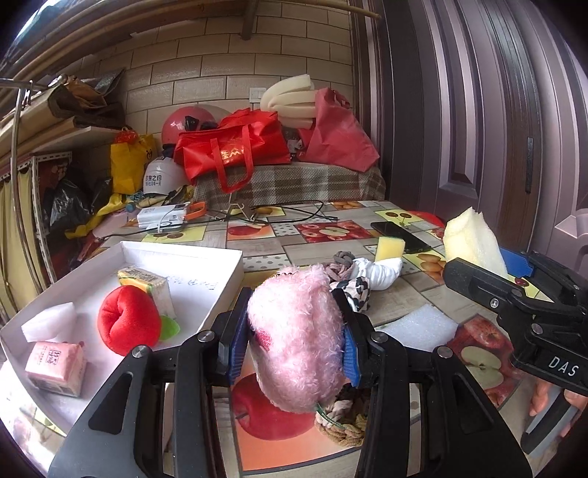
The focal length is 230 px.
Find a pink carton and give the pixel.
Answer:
(55, 364)

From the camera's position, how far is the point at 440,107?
26.94 inches

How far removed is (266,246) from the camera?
0.438 meters

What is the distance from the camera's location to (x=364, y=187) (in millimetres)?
826

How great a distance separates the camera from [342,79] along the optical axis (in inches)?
40.01

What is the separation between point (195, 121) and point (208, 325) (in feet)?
2.802

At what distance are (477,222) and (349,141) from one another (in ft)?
2.487

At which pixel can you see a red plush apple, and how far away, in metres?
(129,325), 0.149 metres

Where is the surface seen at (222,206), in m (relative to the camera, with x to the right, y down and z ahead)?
(-0.246, -0.129, 0.782)

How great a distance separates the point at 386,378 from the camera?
0.058 metres

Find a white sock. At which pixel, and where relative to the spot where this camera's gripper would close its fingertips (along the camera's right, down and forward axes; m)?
(379, 270), offset (0.113, 0.002, 0.142)

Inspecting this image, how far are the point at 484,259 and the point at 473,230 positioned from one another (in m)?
0.020

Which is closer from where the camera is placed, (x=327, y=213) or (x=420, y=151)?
(x=327, y=213)

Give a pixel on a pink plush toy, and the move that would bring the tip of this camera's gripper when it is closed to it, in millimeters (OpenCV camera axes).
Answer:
(296, 335), offset (2, 0, -52)

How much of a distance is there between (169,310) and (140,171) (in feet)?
2.724

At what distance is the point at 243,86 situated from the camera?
0.935 meters

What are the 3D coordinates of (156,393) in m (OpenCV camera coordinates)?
(-0.047, 0.053, 0.055)

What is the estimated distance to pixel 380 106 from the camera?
835 millimetres

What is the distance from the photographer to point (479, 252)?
100mm

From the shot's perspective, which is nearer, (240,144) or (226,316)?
(226,316)

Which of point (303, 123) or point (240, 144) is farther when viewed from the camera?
point (303, 123)

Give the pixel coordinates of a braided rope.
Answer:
(346, 419)

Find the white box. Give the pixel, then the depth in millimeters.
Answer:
(191, 257), 330 millimeters
